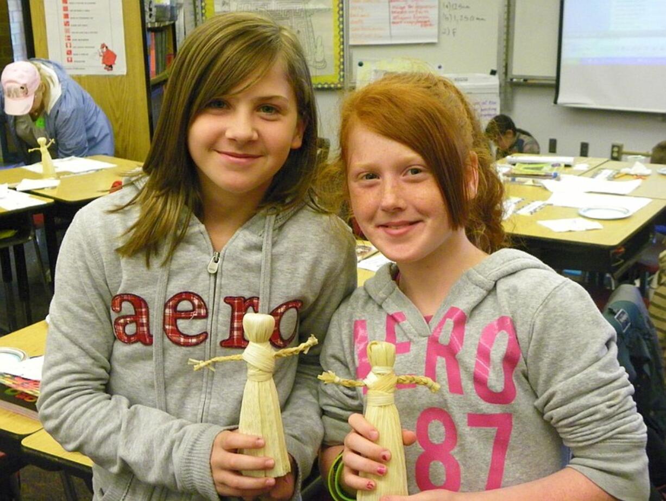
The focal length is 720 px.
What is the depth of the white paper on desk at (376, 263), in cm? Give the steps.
Opposite edges: (359, 268), (384, 256)
Actual span ≈ 9.6 cm
Span in pixels = √((384 - 359)² + (268 - 256)²) = 28 px
Depth = focal length × actual span / span in pixels = 720 × 9.6 / 28 = 246.9 cm
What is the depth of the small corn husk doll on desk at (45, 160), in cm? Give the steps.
Opposite edges: (41, 137), (45, 177)
Actual span ≈ 22.7 cm
Span in pixels = √((45 - 41)² + (177 - 137)²) = 40 px
Depth = focal length × actual span / span in pixels = 720 × 22.7 / 40 = 408.6 cm
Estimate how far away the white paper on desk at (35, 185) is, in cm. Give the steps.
Opposite edges: (16, 185), (59, 183)
Actual span ≈ 22.9 cm
Span in pixels = √((59 - 16)² + (185 - 183)²) = 43 px
Depth = focal length × actual span / span in pixels = 720 × 22.9 / 43 = 383.4 cm
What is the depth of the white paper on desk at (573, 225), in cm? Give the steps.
Opposite edges: (543, 226), (600, 223)
Actual span ≈ 23.7 cm
Span in pixels = √((600 - 543)² + (226 - 223)²) = 57 px
Depth = focal length × actual span / span in pixels = 720 × 23.7 / 57 = 299.4 cm
